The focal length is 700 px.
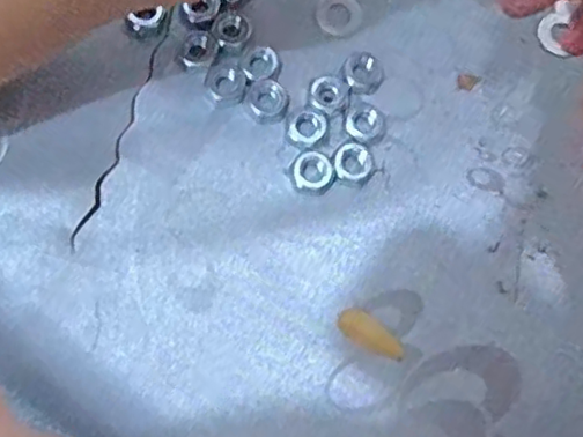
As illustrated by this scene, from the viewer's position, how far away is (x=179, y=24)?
0.233 meters

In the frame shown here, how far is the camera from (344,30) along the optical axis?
0.243 meters

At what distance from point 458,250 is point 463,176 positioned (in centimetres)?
2.5

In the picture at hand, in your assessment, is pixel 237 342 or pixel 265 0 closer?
pixel 237 342

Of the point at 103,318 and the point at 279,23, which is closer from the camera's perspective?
the point at 103,318

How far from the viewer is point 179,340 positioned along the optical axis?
214 mm

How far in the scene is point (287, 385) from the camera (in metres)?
0.215

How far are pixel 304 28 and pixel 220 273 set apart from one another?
0.296 ft

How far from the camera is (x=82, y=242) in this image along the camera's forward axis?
0.706 feet

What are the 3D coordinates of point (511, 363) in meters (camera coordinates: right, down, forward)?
(0.066, 0.043, 0.226)

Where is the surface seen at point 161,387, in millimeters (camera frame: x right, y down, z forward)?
(-39, 49, 211)

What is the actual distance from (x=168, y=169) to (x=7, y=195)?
0.169ft

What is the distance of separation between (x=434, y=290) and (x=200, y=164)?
8.4 cm

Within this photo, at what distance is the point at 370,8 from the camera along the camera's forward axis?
0.808 feet

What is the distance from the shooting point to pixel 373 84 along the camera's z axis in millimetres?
237

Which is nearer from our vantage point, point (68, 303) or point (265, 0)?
point (68, 303)

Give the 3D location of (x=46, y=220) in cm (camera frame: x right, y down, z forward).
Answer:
(-7.7, 0.1, 21.5)

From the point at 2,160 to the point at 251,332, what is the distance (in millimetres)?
96

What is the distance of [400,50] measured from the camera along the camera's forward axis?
0.242 metres

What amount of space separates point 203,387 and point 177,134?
0.259ft

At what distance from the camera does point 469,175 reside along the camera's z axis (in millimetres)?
237
